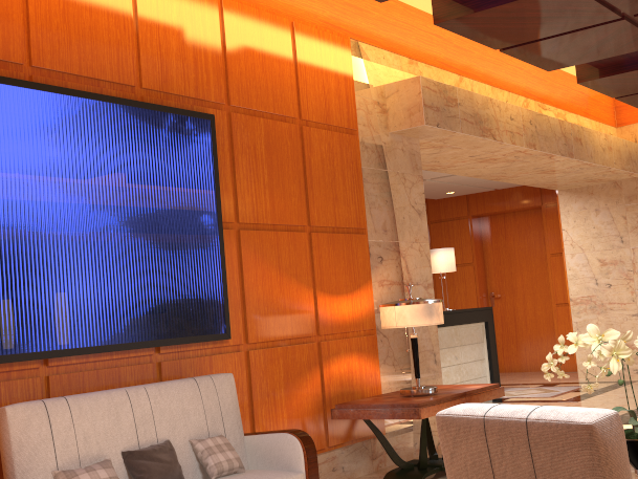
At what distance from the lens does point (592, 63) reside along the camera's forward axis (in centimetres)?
878

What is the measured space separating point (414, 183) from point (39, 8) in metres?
4.05

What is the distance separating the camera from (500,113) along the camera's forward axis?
9.02 meters

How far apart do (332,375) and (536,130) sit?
13.8 feet

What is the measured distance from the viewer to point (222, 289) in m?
5.89

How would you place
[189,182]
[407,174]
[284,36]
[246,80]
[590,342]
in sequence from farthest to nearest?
1. [407,174]
2. [284,36]
3. [246,80]
4. [189,182]
5. [590,342]

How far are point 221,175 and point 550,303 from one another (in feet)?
33.9

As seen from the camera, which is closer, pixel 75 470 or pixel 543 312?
pixel 75 470

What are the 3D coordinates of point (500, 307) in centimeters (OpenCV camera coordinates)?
(308, 115, 1582)

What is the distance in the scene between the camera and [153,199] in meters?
5.49

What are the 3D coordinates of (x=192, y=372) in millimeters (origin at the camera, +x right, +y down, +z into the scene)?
(-772, 810, 5660)

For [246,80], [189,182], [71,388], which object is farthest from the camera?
[246,80]

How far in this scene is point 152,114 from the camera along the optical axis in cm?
556

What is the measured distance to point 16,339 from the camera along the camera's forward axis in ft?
15.2

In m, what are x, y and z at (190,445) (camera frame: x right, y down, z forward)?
(-0.71, 1.14, 5.12)

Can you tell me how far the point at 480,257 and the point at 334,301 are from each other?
9295 mm

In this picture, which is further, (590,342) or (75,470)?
(75,470)

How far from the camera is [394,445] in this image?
7.47 m

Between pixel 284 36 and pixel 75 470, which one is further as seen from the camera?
pixel 284 36

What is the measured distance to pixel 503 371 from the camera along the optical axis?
51.7 feet

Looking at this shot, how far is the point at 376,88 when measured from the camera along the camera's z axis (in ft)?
25.9

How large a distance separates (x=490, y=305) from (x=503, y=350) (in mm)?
786

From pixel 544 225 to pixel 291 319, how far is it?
9.37m
